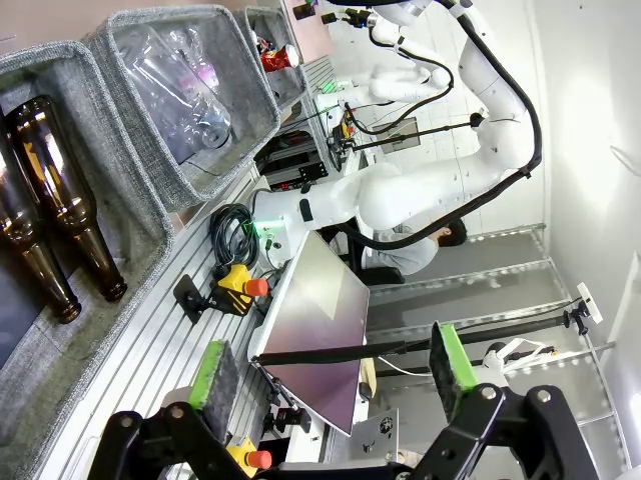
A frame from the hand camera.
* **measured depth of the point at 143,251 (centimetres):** 33
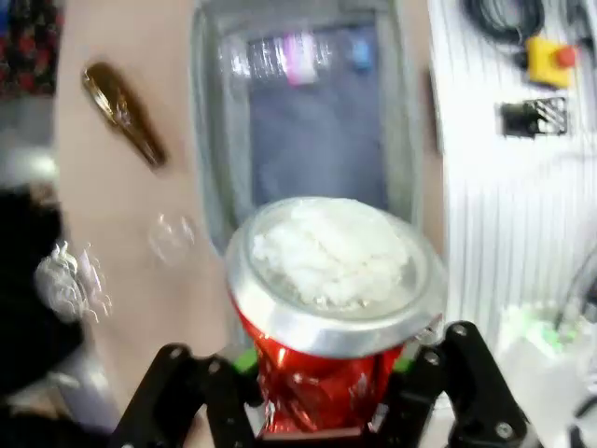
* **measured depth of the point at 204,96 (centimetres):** 34
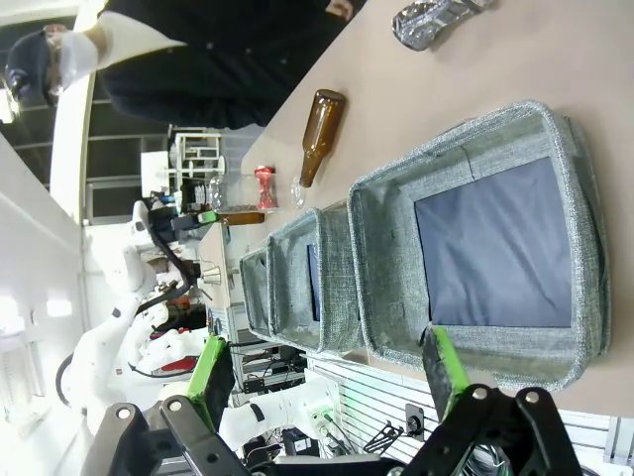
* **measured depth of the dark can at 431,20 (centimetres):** 34
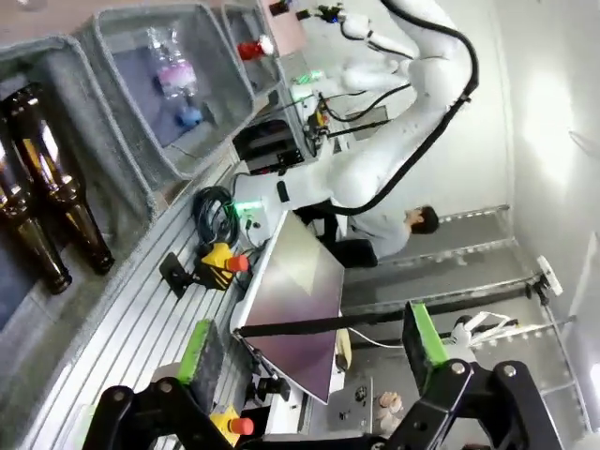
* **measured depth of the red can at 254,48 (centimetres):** 64
